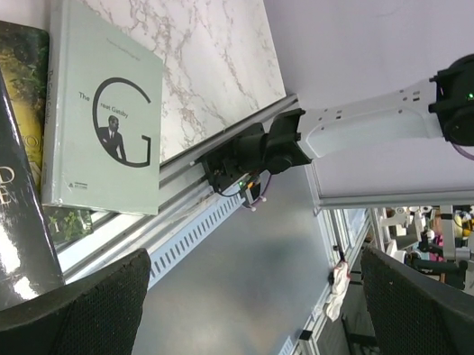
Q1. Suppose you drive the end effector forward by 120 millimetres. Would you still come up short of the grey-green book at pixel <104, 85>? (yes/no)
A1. Yes

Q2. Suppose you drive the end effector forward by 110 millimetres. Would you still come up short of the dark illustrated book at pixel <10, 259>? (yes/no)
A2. No

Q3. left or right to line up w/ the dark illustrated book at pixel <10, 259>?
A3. Left

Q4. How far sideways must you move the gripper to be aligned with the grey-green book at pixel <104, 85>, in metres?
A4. 0.168 metres left

